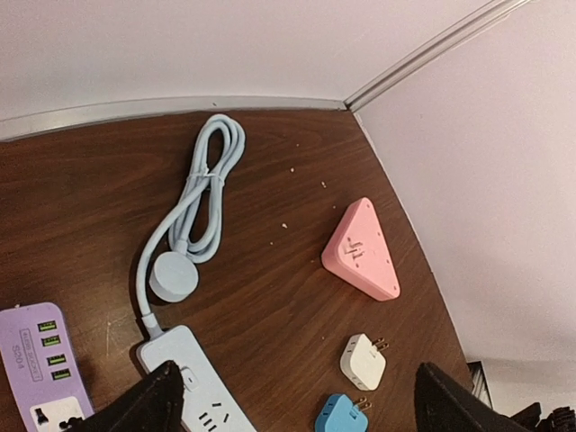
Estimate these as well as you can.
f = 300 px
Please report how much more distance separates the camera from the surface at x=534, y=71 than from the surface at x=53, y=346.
0.256 m
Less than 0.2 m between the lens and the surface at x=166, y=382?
yes
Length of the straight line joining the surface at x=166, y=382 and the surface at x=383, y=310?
0.389 m
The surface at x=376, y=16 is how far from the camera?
0.341 m
